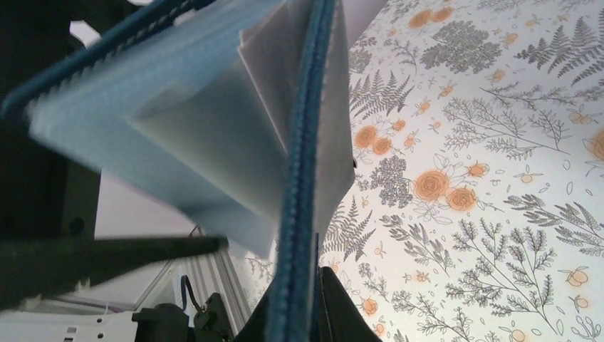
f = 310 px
which of pixel [537, 169] and pixel [431, 113] does the camera see from farther away
Return JSON.
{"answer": "pixel [431, 113]"}
Estimate depth: pixel [156, 225]. Answer in cm. Return JSON.
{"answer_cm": 67.3}
Say whether pixel [400, 307] sits closer to the lens than pixel [371, 192] does. Return JSON.
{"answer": true}
What's the depth of pixel [38, 325] in this frame? Answer in cm. Return JSON.
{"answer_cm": 33.2}
Determine the distance from pixel [431, 113] to pixel [400, 307]. Answer in cm. Return JSON.
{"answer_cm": 25.7}
Distance of pixel [65, 261] from the lens? Answer in cm. Return JSON.
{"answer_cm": 8.6}
